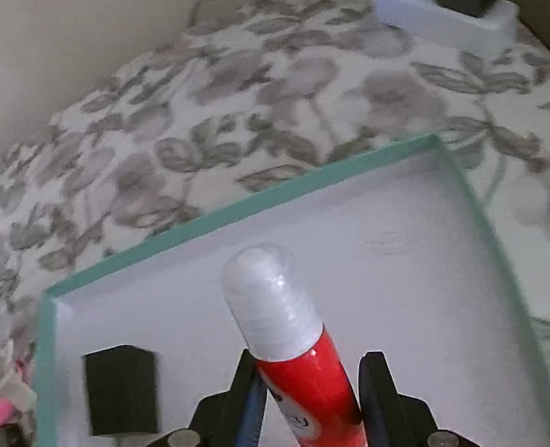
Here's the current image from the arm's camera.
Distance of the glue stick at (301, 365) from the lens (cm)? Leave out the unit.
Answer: 9.0
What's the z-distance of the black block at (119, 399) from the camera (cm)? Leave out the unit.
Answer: 20.7
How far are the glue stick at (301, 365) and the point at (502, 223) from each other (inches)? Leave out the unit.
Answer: 6.4
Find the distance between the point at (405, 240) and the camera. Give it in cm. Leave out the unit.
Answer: 21.5
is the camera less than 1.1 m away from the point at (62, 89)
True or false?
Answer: true
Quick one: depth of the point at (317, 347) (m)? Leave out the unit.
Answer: 0.091
